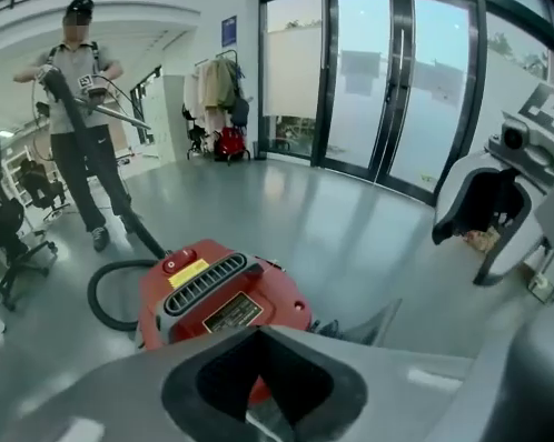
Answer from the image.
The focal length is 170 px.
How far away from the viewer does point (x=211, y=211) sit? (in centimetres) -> 114.1 cm
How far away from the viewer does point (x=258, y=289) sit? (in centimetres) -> 18.9 cm
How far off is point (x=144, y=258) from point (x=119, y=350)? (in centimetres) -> 49.4 cm
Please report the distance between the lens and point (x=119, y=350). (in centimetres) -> 34.4 cm
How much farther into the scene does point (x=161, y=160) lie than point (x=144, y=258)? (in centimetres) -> 224.3 cm
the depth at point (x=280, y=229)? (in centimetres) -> 101.2 cm
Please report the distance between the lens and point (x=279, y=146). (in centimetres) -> 235.9 cm
